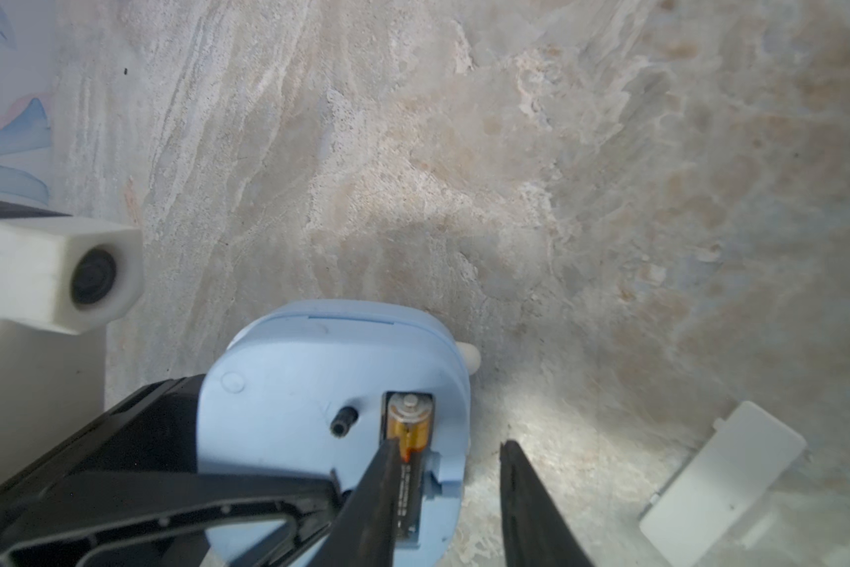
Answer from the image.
Operator question: how far should I jog the arm left/right and up/down to center on the battery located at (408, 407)? Move 0.6 in left and 0.2 in up.
Given the gripper's current pointing direction, how far ahead of the fingertips is the battery? 0.6 in ahead.
